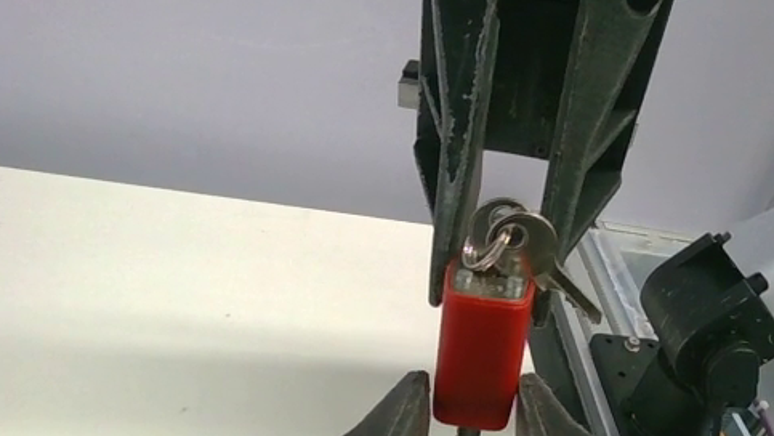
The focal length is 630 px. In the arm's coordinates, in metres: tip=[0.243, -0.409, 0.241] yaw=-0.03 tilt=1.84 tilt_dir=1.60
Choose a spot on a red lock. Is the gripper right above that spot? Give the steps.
Red lock: at (487, 305)
Where the gripper would land: (466, 384)
Offset right in the image ~ -0.003 m
Offset up in the image ~ -0.012 m, ignoring height (the point only appears above the landing spot because of the viewpoint)
Image right, in the arm's axes = (cos(yaw), sin(yaw)) = (cos(-0.03), sin(-0.03)) = (1.000, -0.030)
Image up, in the arm's axes = (-sin(yaw), cos(yaw)) = (0.030, 1.000)
Move = offset right * image right + offset up * image up = -0.003 * (1.000, -0.030) + (-0.012) * (0.030, 1.000) = (-0.003, -0.012) m
Goal = tip + move = (0.243, -0.409) + (-0.003, -0.012) = (0.240, -0.421) m
Length of the move = sqrt((-0.003)**2 + (-0.012)**2) = 0.012 m
Lined up (within 0.02 m)? 0.012 < 0.02, so yes
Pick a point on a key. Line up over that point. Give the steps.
Key: at (534, 234)
Where the gripper would land: (466, 384)
Offset right in the image ~ 0.005 m
Offset up in the image ~ 0.003 m
Image right, in the arm's axes = (cos(yaw), sin(yaw)) = (cos(-0.03), sin(-0.03)) = (1.000, -0.030)
Image up, in the arm's axes = (-sin(yaw), cos(yaw)) = (0.030, 1.000)
Move = offset right * image right + offset up * image up = 0.005 * (1.000, -0.030) + 0.003 * (0.030, 1.000) = (0.005, 0.003) m
Goal = tip + move = (0.243, -0.409) + (0.005, 0.003) = (0.248, -0.406) m
Length of the move = sqrt(0.005**2 + 0.003**2) = 0.006 m
Lined up before the move (within 0.02 m)? 0.006 < 0.02, so yes
